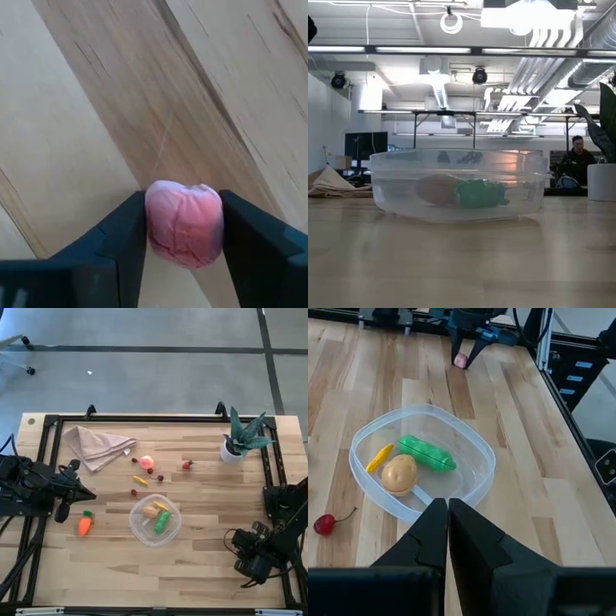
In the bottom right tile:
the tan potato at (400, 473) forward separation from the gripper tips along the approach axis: 0.227 m
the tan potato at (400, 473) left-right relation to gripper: left
